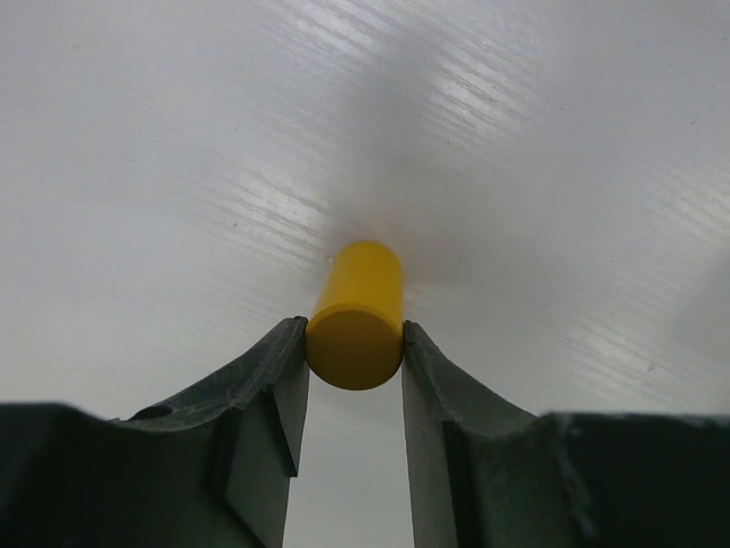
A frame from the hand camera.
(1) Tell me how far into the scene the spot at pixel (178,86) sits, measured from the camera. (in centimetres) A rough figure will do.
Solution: 16
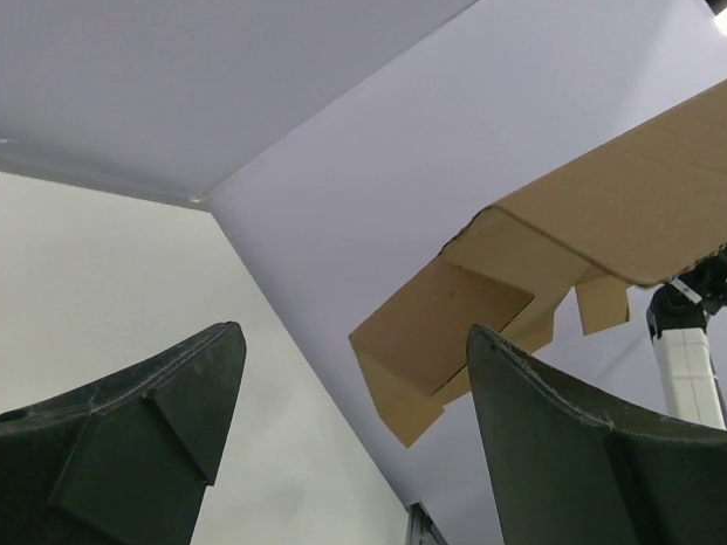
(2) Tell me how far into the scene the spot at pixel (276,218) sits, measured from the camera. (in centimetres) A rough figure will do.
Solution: 93
